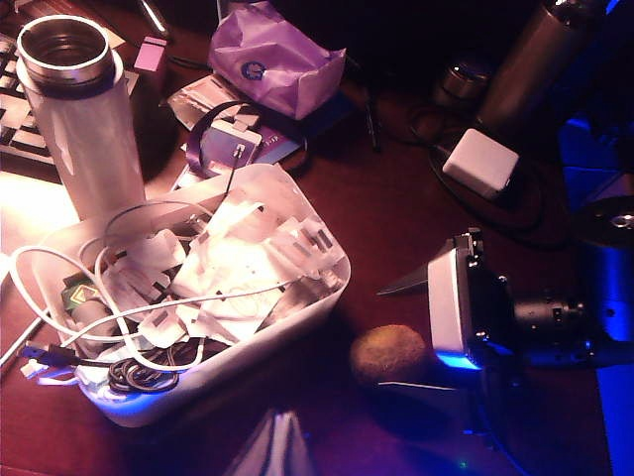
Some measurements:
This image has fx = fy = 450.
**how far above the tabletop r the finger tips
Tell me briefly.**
The tool tip's height over the tabletop is 31.5 cm.

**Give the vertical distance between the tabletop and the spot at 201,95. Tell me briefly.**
Relative to the tabletop, the height of the spot at 201,95 is 1.6 cm.

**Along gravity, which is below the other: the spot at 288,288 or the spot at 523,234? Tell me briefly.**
The one that's lower is the spot at 523,234.

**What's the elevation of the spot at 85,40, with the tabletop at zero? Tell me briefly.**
Relative to the tabletop, the height of the spot at 85,40 is 19.7 cm.

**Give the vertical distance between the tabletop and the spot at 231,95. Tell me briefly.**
The spot at 231,95 is 1.6 cm above the tabletop.

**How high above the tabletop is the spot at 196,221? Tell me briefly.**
Relative to the tabletop, the height of the spot at 196,221 is 6.1 cm.

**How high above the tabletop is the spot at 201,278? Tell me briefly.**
The spot at 201,278 is 7.2 cm above the tabletop.

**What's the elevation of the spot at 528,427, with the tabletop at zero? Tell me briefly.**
Relative to the tabletop, the height of the spot at 528,427 is 0.0 cm.

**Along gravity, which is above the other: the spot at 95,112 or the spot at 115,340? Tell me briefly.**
The one that's higher is the spot at 95,112.

